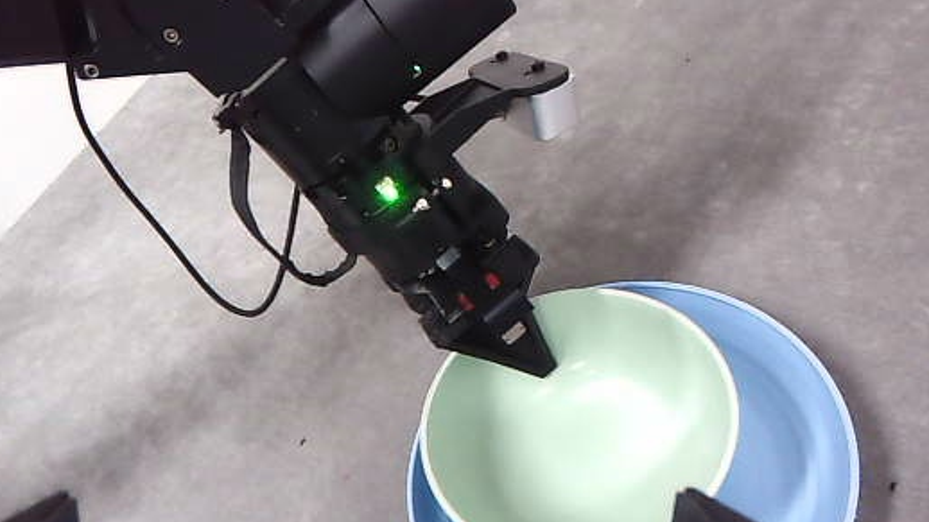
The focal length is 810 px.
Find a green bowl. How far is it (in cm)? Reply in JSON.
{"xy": [576, 415], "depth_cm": 38.9}
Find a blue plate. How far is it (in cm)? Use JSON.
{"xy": [791, 513], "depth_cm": 34.3}
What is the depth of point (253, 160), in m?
0.69
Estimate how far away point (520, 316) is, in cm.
36.1
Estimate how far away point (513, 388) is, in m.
0.40
